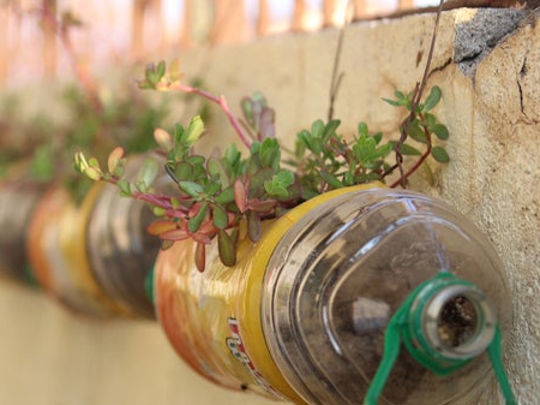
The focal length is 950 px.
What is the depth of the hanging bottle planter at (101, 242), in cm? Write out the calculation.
Opposite edges: (95, 183), (94, 317)
Actual size ≈ 18.3 cm
Apparent size = sqrt((95 - 94)^2 + (317 - 183)^2) = 134 px
Depth = focal length * actual size / apparent size = 950 * 18.3 / 134 = 129.7 cm
